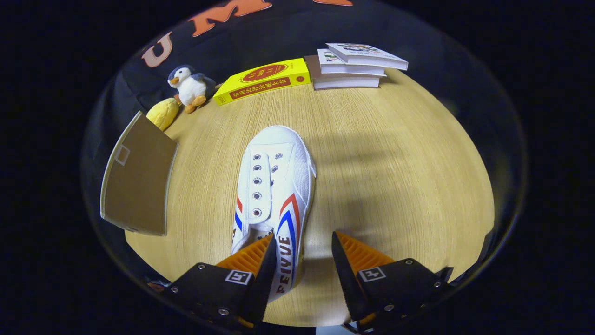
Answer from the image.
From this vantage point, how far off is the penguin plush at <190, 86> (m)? 0.343 meters
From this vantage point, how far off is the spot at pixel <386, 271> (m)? 0.063 meters
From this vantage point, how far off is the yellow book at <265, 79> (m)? 0.319 meters
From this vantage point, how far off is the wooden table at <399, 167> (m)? 0.203 meters
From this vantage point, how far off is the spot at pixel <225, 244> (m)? 0.189 meters
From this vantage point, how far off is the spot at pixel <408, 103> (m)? 0.264 meters
